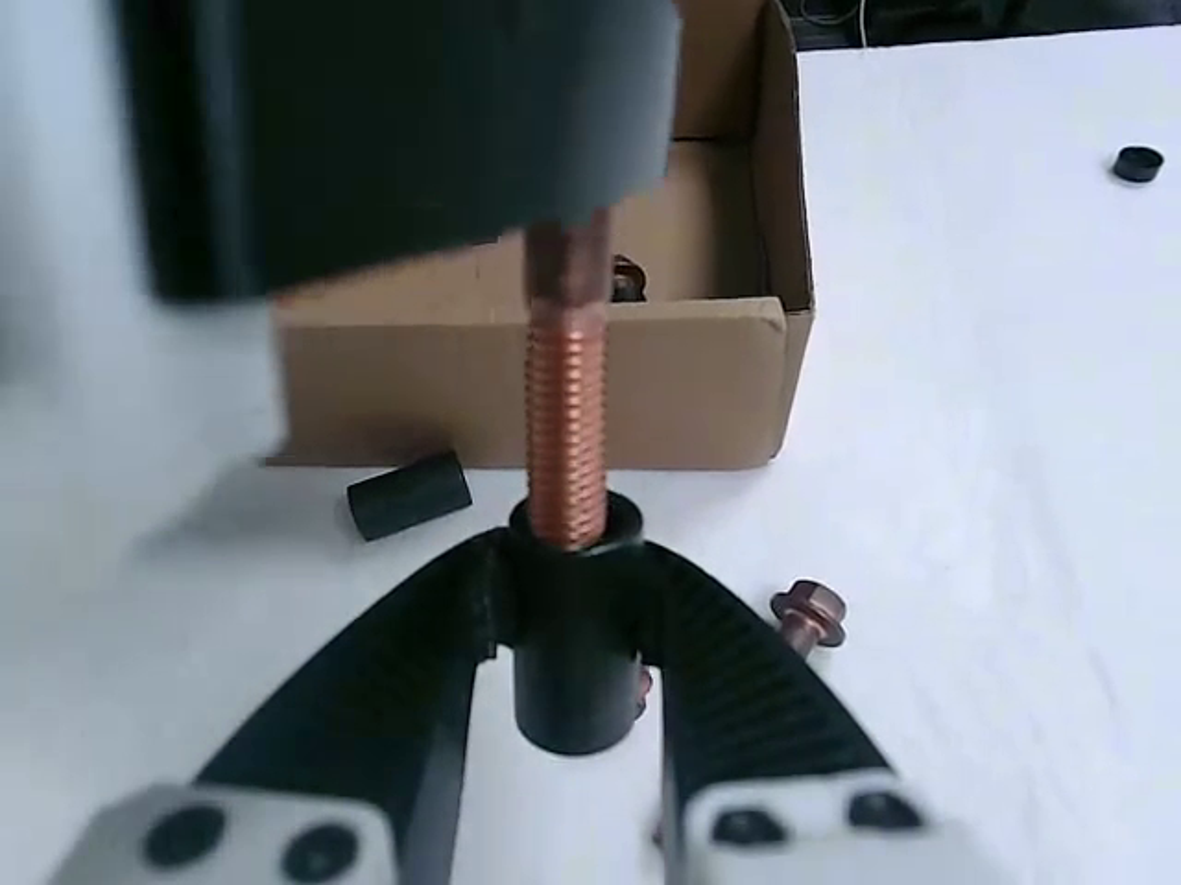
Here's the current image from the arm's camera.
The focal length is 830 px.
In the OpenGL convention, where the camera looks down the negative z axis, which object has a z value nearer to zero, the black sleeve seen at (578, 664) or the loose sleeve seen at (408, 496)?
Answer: the black sleeve
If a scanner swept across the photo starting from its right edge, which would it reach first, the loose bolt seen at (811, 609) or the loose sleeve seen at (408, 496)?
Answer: the loose bolt
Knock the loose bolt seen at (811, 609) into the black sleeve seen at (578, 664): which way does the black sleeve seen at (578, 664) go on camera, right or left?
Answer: left
